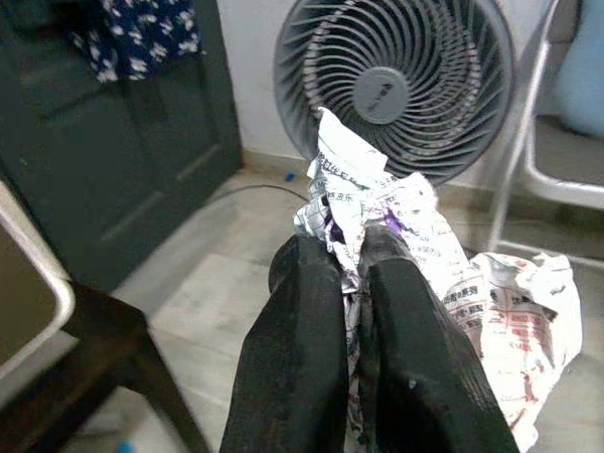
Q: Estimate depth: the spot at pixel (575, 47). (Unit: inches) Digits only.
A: 32.7
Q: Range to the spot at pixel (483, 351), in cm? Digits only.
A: 8.7
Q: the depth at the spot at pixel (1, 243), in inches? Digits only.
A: 14.4
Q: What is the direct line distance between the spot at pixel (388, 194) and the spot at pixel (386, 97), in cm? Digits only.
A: 37.0
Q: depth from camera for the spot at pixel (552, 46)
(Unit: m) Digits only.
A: 0.887
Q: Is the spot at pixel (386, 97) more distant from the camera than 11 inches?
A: Yes
